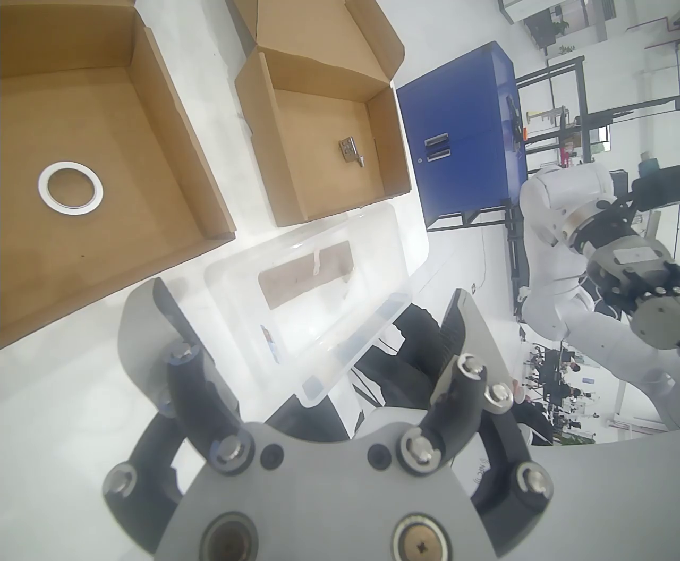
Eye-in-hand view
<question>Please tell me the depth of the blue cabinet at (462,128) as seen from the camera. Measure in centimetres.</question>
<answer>107.7 centimetres</answer>
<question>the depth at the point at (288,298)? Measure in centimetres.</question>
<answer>41.2 centimetres</answer>
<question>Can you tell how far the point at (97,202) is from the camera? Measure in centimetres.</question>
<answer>23.6 centimetres</answer>
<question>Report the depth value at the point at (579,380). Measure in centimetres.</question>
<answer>504.3 centimetres</answer>
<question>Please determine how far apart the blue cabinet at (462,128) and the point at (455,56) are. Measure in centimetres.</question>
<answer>270.7 centimetres</answer>
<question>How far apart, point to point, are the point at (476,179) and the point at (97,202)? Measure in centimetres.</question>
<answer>131.2 centimetres</answer>
